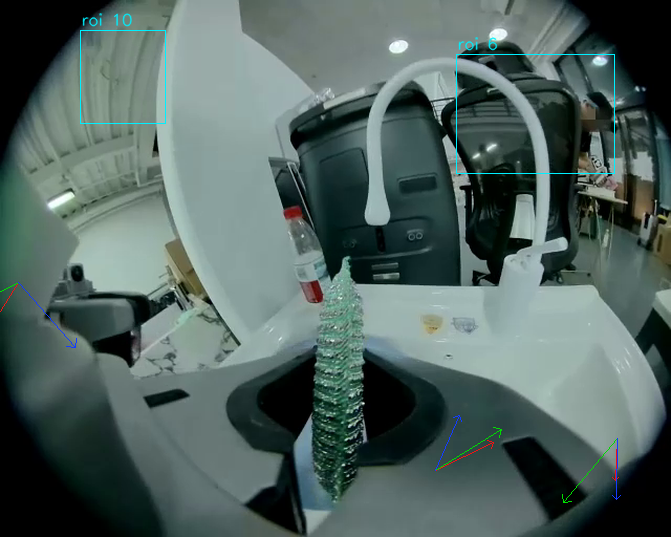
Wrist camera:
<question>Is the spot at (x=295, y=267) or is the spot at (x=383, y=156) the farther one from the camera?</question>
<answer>spot at (x=383, y=156)</answer>
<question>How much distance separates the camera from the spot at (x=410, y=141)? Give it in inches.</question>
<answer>14.5</answer>
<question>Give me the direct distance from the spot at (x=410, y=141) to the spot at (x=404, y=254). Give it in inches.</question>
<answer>14.3</answer>
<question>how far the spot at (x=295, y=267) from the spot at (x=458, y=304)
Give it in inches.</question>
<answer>12.2</answer>
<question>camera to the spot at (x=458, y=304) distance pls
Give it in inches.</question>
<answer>9.4</answer>
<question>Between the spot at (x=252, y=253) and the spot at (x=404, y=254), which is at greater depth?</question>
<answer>spot at (x=404, y=254)</answer>
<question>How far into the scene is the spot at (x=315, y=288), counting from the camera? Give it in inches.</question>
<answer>12.1</answer>
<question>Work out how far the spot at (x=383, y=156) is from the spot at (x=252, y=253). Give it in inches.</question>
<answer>18.2</answer>
